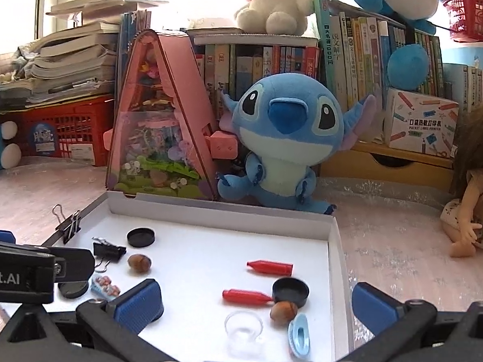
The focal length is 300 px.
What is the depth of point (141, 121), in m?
0.403
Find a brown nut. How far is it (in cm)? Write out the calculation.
Pixel: (284, 311)
Edges: (270, 313), (297, 313)
Apparent size = 297 - 270 = 27 px
True size: about 2.2 cm
Distance = focal length * true size / apparent size = 300 * 2.2 / 27 = 24.4 cm
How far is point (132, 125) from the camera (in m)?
0.401
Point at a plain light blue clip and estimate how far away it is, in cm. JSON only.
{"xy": [297, 329], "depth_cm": 22.9}
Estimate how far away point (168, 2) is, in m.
0.494
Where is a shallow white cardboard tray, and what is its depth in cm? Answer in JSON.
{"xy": [202, 248], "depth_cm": 33.4}
